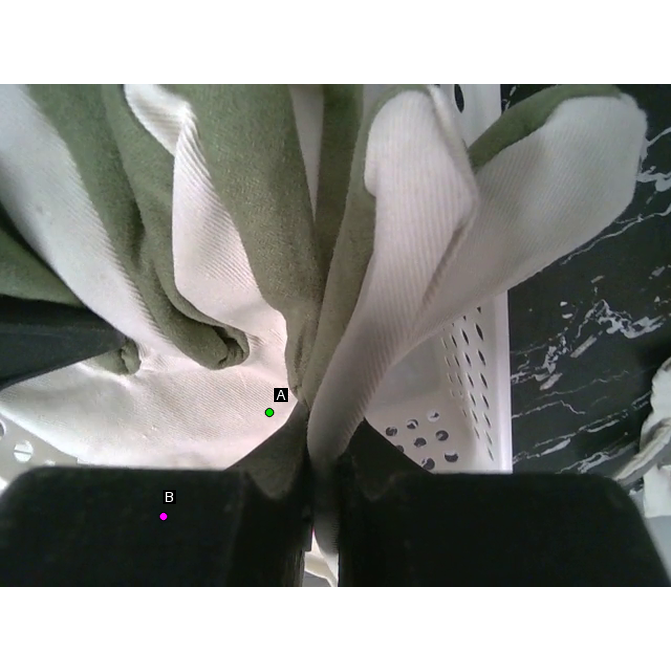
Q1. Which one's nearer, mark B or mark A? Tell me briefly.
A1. That's mark B.

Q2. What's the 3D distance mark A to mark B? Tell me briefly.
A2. Approximately 0.124 m.

